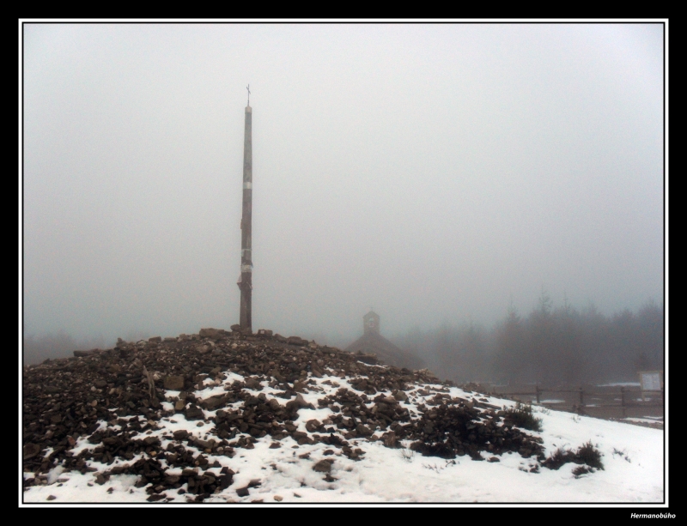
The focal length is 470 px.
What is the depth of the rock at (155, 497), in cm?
710.2
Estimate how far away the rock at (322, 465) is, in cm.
805.1
